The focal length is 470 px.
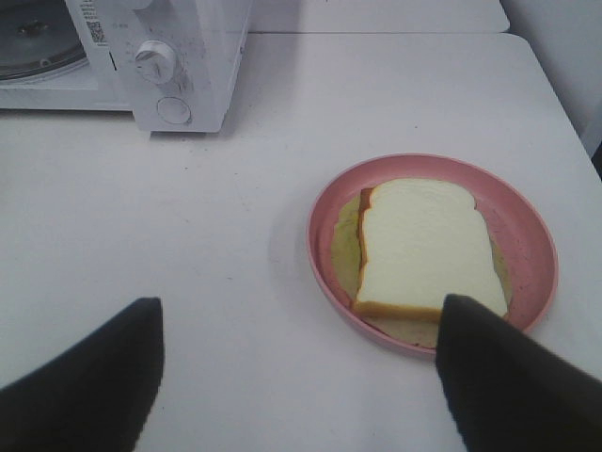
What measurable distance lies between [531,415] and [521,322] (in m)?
0.310

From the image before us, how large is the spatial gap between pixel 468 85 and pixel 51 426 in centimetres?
61.1

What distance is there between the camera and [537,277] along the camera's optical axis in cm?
38.8

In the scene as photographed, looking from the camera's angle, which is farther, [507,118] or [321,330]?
[507,118]

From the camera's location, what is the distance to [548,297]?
35.4 cm

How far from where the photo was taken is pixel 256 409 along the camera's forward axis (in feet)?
1.106

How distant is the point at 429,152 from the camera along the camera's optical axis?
1.689ft

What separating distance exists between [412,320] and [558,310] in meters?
0.127

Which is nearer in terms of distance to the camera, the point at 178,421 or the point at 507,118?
the point at 178,421

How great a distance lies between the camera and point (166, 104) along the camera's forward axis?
49.8cm

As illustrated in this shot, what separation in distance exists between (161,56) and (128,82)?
0.203 ft

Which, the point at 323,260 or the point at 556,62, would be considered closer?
the point at 323,260

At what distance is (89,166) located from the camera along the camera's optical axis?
20.19 inches

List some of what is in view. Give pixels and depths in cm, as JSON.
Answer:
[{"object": "white sliced-bread sandwich", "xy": [425, 246], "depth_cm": 37.1}]

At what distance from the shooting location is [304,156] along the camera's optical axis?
0.514 m

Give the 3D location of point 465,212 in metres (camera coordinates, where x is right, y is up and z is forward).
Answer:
(0.138, -0.004, 0.395)

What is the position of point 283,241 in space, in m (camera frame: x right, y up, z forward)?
(-0.016, -0.032, 0.436)

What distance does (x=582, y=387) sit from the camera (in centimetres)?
7.7
